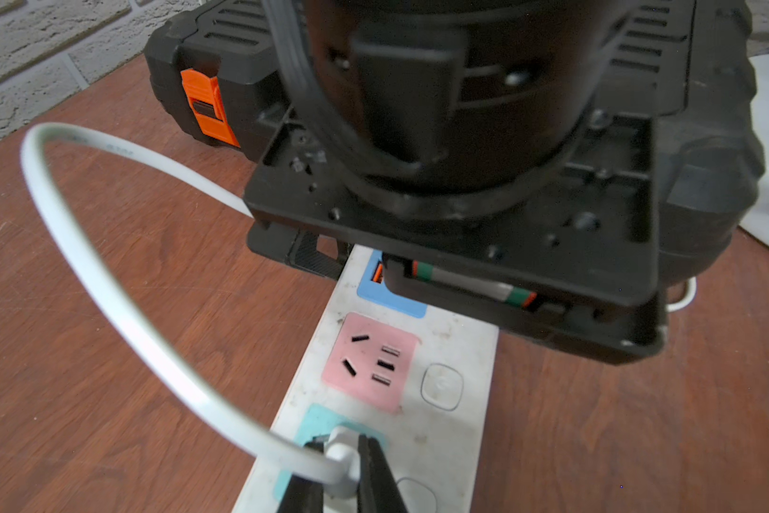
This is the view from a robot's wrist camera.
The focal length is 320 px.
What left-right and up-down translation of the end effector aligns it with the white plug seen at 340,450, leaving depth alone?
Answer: left 0.002 m, up 0.008 m
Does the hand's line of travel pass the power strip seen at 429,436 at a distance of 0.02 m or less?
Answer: nope
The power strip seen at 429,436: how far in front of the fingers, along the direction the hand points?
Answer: ~0.019 m
